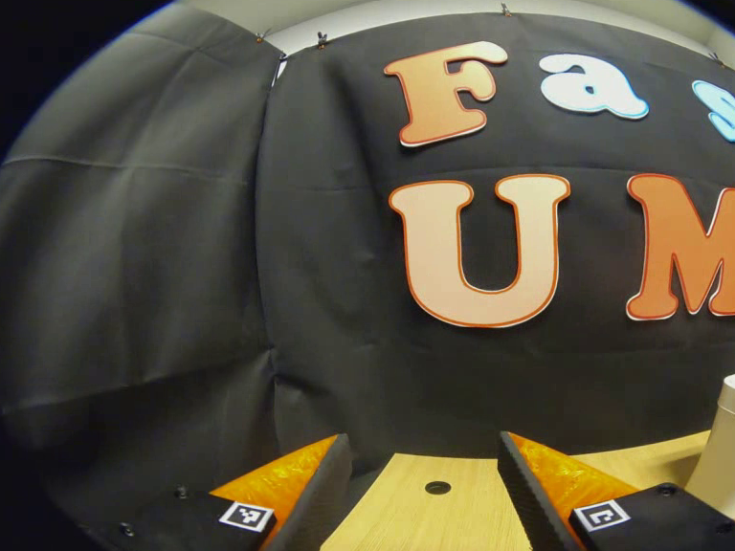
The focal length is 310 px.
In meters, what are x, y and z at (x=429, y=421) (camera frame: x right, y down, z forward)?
(0.131, 0.380, 0.619)

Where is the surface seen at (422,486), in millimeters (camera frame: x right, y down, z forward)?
(92, 499, 492)

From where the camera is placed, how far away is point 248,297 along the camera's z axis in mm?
600

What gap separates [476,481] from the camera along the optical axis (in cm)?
47.3

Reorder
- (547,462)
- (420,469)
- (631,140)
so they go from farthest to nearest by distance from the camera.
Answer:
(420,469) > (631,140) > (547,462)

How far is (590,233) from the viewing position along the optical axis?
16.52 inches

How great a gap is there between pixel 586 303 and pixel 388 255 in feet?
1.321

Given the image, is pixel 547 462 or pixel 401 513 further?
pixel 401 513

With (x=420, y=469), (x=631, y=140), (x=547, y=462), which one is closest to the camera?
(x=547, y=462)

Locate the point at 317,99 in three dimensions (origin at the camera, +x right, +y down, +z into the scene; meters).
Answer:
(-0.151, -0.506, 0.658)

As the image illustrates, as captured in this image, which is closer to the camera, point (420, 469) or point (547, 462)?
point (547, 462)

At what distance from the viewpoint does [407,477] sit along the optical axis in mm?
532

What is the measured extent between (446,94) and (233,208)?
0.508m

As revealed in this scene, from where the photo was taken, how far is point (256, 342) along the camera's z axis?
1.964 ft

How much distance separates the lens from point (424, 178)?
575 mm

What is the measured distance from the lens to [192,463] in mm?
384

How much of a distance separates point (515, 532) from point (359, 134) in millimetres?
962

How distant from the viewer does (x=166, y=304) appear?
43.3 cm

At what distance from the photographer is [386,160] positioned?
0.614 meters

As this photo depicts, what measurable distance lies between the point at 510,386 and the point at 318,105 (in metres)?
0.858

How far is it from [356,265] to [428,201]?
21.9 centimetres

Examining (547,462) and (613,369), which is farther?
(613,369)

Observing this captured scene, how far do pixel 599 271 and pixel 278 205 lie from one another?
656mm
